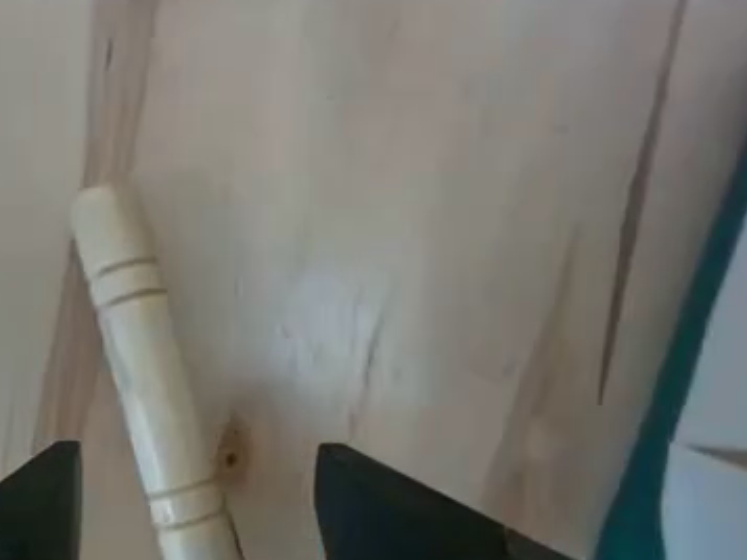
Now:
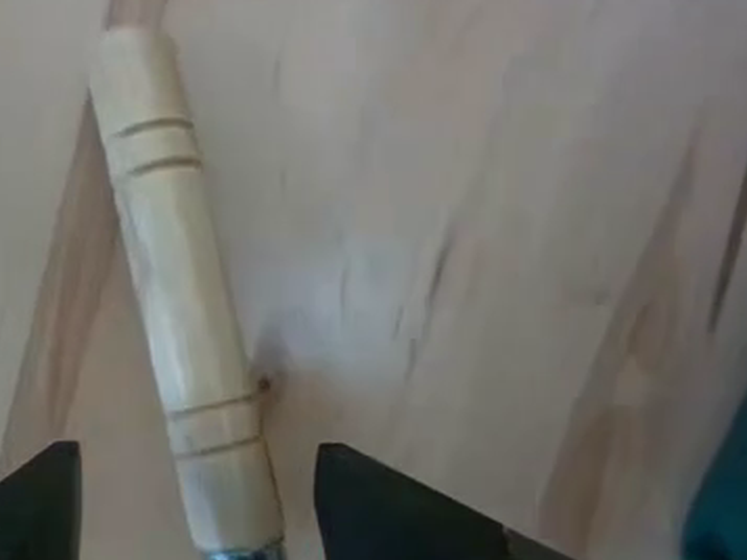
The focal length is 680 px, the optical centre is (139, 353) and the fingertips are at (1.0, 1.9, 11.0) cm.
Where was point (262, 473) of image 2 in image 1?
[227, 540]
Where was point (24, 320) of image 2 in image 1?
[28, 415]
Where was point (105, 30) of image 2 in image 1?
[82, 188]
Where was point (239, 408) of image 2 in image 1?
[204, 489]
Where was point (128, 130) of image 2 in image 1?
[105, 270]
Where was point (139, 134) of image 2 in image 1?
[114, 273]
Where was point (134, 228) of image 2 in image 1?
[114, 346]
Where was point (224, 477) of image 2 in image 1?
[196, 545]
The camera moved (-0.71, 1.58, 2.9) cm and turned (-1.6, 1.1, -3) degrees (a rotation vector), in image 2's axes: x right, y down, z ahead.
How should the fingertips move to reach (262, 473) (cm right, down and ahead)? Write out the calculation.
Same point in image 1: (227, 540)
Lens distortion: small
Corrected for the turn = (227, 540) rotated by (1.6, -1.1, 3) degrees = (204, 523)
Disparity in x = 204 - 262 = -58 px
Pixels from centre = 204 - 139 = 65 px
Depth = (focal length · move right - pixels from centre · move ahead) / disparity = (680 · (-0.71) - 65 · 2.9) / (-58) = (-482.8 - 188.5) / (-58) = -671.3 / (-58) = 11.6 cm
Right of the camera = (x - centre x) · depth / focal length = (262 - 139) · 11.6 / 680 = 2.1 cm
Down from the camera = (y - centre y) · depth / focal length = (473 - 353) · 11.6 / 680 = 2.0 cm
Offset = (right, down, depth) - fingertips = (2.1, 2.0, 11.6) - (1.0, 1.9, 11.0) = (1.1, 0.1, 0.6) cm
Between the fingers? maybe
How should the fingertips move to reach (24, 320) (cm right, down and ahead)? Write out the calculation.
Same point in image 1: (28, 415)
Lens distortion: small
Corrected for the turn = (28, 415) rotated by (1.6, -1.1, 3) degrees = (12, 390)
Disparity in y = 390 - 320 = 70 px
Pixels from centre = 390 - 353 = 37 px
Depth = (focal length · move down - pixels from centre · move ahead) / disparity = (680 · 1.58 - 37 · 2.9) / 70 = (1074.4 - 107.3) / 70 = 967.1 / 70 = 13.8 cm
Right of the camera = (x - centre x) · depth / focal length = (24 - 139) · 13.8 / 680 = -2.3 cm
Down from the camera = (y - centre y) · depth / focal length = (320 - 353) · 13.8 / 680 = -0.7 cm
Offset = (right, down, depth) - fingertips = (-2.3, -0.7, 13.8) - (1.0, 1.9, 11.0) = (-3.3, -2.6, 2.8) cm
Between the fingers? no
